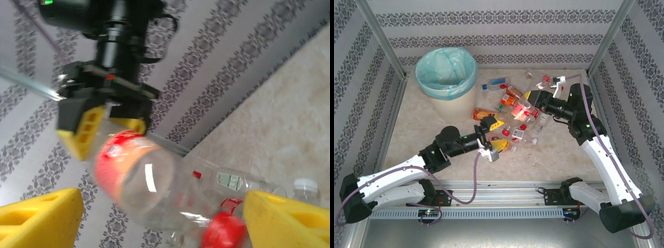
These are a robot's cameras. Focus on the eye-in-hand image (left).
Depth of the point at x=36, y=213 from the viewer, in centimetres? 7.0 centimetres
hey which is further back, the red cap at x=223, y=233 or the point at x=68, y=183 the point at x=68, y=183
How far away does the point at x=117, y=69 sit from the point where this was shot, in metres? 0.211 metres
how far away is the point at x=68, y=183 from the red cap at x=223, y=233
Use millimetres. 676 millimetres
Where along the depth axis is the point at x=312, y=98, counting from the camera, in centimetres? 42.3 centimetres
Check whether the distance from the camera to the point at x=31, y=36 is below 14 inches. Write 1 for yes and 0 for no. 0
